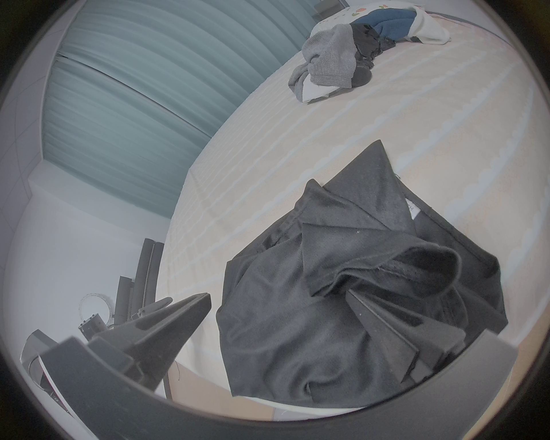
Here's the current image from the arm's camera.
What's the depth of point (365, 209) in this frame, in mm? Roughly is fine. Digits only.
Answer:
137
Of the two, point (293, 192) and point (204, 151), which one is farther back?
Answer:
point (204, 151)
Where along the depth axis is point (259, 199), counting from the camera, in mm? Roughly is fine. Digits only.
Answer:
279
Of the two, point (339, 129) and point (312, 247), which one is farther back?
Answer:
point (339, 129)
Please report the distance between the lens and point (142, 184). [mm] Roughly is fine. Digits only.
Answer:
1538
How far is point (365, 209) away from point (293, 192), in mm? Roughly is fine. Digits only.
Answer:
115
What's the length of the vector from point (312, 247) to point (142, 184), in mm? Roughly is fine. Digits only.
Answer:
2331
